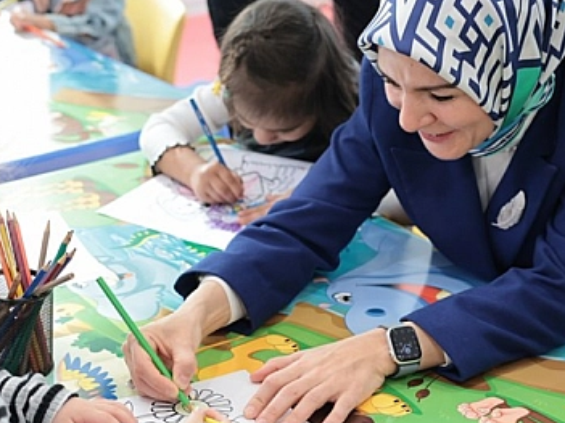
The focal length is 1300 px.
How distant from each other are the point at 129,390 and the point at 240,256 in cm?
28

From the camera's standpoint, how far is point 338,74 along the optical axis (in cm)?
213

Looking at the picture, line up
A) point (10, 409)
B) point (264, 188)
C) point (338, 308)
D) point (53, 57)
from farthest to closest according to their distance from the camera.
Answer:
point (53, 57) → point (264, 188) → point (338, 308) → point (10, 409)

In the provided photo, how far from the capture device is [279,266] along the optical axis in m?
1.67

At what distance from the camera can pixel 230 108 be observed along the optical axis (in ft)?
7.18

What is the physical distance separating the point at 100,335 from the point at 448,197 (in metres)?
0.49

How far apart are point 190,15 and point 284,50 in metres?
3.24

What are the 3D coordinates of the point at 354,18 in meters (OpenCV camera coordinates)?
(0.15, -0.39, 2.63)

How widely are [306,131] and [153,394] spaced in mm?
797

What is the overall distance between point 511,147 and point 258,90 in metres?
0.54

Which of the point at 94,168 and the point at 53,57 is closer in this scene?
the point at 94,168

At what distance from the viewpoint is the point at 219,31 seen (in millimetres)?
2602

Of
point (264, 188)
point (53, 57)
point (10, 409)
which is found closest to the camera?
point (10, 409)

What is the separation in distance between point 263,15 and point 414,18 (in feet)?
2.15

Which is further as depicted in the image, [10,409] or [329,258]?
[329,258]

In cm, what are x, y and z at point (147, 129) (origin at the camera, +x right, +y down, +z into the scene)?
(-23, -14, 216)

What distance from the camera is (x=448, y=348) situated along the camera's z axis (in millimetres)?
1502

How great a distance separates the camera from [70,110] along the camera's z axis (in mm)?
2355

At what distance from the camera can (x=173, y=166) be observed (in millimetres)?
2054

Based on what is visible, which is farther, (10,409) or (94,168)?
(94,168)

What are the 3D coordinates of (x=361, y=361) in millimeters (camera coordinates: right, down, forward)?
(90, 170, 1486)

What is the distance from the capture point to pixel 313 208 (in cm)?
177

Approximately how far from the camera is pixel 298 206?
178 cm
